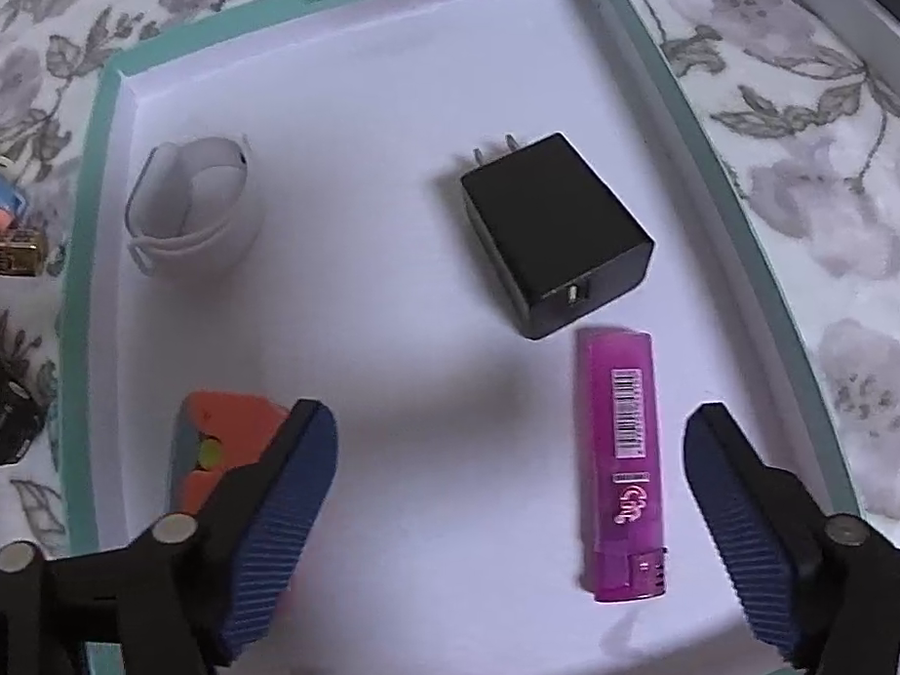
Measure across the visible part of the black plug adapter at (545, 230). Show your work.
True size ≈ 4.2 cm
Endpoints: (491, 259), (613, 195)
Size in pixels = √((613 - 491)² + (259 - 195)²) = 138 px
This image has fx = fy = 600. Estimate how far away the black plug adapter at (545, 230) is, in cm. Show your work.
Distance = focal length · true size / size in pixels = 600 · 4.2 / 138 = 18.3 cm
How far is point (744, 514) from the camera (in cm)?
8.3
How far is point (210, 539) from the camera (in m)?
0.071
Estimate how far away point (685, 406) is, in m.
0.178
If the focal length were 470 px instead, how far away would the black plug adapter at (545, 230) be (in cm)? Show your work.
Distance = focal length · true size / size in pixels = 470 · 4.2 / 138 = 14.3 cm
